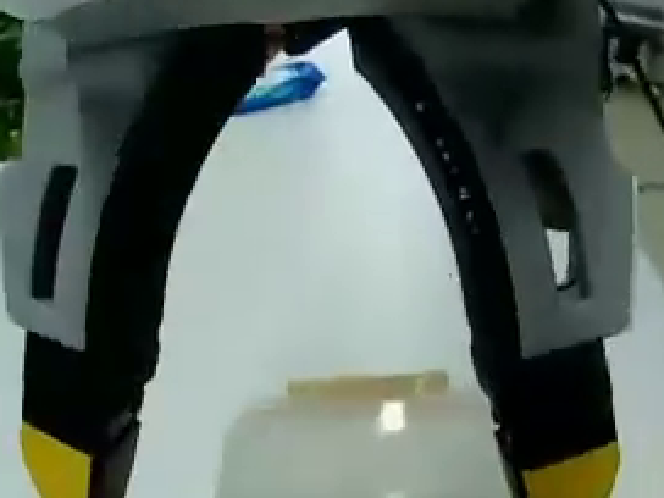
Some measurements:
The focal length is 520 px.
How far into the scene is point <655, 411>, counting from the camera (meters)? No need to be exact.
0.24 m.
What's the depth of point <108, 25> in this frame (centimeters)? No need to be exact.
7 cm.
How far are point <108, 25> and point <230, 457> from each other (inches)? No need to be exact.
9 in.
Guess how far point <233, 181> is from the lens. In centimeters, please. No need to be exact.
50 cm.
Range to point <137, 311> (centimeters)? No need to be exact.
10 cm.
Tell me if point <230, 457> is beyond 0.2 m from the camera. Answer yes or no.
Yes.
